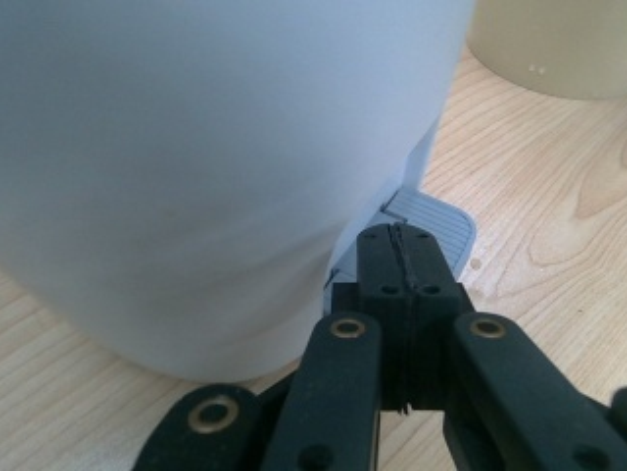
From the lens, the pedal at [443, 222] is about 6.6 inches away.
From the camera, the surface at [539, 173] is more distant than the surface at [467, 281] by 1.6 inches.
Between the surface at [545, 52] and the surface at [377, 301], the one closer to the camera is the surface at [377, 301].
The camera depth at the surface at [584, 291] is 7.2 inches.
Between the surface at [163, 362] and the surface at [441, 212], the lens is nearest to the surface at [163, 362].
Measured in 3D, the distance from the surface at [584, 291] to the pedal at [443, 222] is 3.1 inches.
